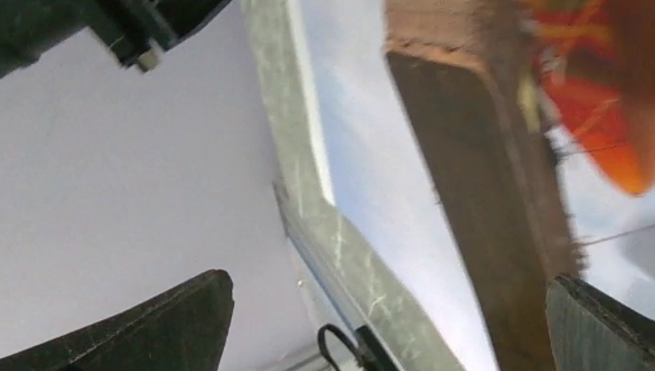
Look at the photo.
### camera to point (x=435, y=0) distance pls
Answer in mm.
192 millimetres.

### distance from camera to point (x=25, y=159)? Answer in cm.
49.6 centimetres.

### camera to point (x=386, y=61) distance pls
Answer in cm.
24.7 centimetres.

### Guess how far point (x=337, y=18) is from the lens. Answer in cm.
27.9 centimetres.

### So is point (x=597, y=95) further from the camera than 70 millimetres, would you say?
Yes.

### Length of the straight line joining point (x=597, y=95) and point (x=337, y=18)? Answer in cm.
16.5 centimetres.

